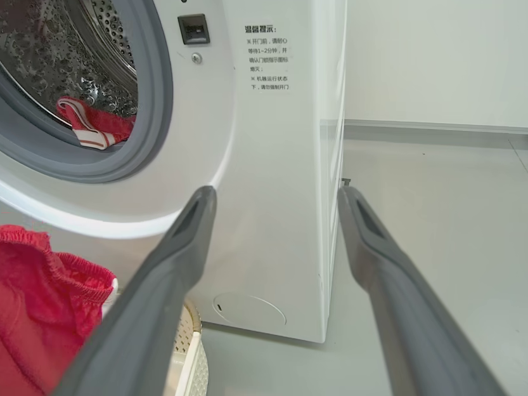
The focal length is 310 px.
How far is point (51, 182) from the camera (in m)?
0.400
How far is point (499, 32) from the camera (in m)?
0.664
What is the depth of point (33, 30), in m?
0.541
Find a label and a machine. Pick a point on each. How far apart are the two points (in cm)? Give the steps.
Label: at (266, 36), depth ~ 21.2 cm
Machine: at (181, 32), depth ~ 23.9 cm
Difference across the image ~ 6.7 cm
Depth difference = 23.9 - 21.2 = 2.7 cm
Straight-line distance = sqrt(difference across the image**2 + depth difference**2) = sqrt(6.7**2 + 2.7**2) = 7.2 cm
